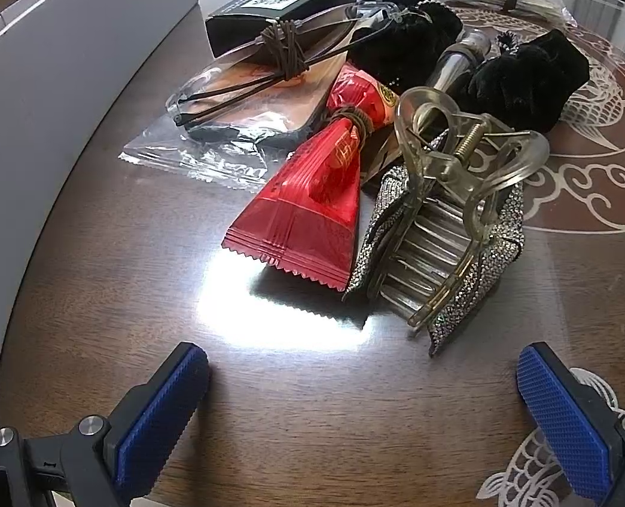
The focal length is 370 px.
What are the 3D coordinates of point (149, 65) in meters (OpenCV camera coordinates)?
(-0.155, -0.168, 0.286)

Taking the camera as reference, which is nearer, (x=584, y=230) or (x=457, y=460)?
(x=457, y=460)

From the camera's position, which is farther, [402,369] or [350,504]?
[402,369]

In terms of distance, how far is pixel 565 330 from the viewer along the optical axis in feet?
0.435

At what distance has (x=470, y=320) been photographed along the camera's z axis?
141mm

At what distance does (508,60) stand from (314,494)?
0.234 m

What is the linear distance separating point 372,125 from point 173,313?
128mm

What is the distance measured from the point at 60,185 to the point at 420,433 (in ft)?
0.827

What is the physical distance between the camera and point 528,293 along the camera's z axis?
0.475 feet

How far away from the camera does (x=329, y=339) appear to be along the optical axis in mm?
142

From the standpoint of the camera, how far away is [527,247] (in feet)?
0.516

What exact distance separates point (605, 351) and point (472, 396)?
0.230ft

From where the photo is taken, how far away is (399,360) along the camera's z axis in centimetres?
13.4

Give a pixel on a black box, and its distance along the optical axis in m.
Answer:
(280,7), 0.222 m

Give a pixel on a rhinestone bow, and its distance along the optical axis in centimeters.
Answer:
(496,258), 12.5 centimeters

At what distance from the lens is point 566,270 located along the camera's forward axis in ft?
0.484

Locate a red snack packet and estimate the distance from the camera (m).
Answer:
(310, 198), 0.138 m

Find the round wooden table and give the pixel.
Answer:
(310, 401)

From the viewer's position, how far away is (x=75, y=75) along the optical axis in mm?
198

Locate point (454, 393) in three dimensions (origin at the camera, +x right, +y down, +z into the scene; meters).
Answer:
(0.052, 0.054, 0.125)

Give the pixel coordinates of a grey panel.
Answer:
[11, 114]

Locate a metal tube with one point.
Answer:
(460, 58)

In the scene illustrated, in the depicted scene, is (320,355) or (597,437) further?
(320,355)
